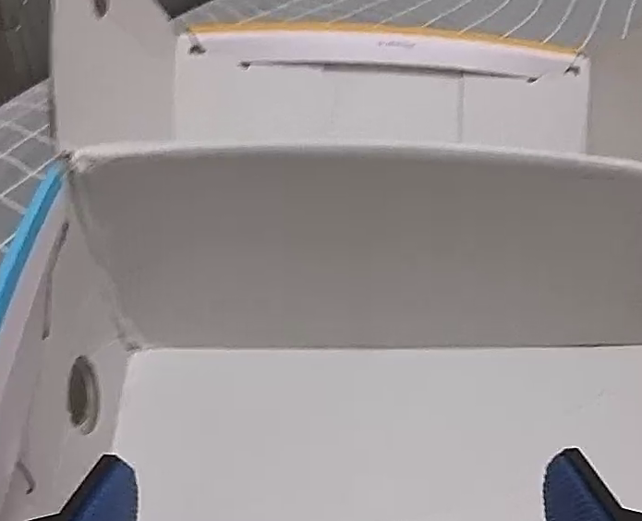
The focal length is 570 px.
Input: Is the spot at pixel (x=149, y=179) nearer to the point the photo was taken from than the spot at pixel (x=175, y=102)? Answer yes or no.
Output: Yes
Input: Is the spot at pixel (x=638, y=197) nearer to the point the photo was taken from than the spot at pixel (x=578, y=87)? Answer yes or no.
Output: Yes
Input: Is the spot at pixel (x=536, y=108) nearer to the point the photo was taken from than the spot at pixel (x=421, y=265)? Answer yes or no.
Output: No
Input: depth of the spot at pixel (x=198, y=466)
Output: 9.5 inches
